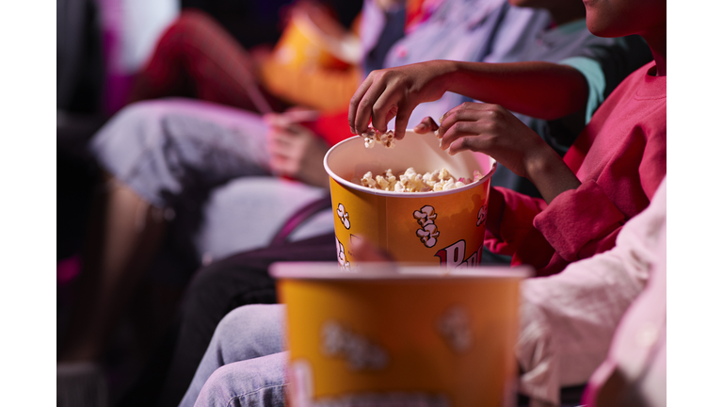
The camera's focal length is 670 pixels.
How far is the popcorn bucket at (409, 211) from the surface at (567, 128)?
About 30.4 cm
Which object lies further away from the lens, the surface at (648, 137) or the surface at (567, 128)?
The surface at (567, 128)
Length of the straight line joining the surface at (470, 163) and the surface at (621, 308)?
About 28.1 cm
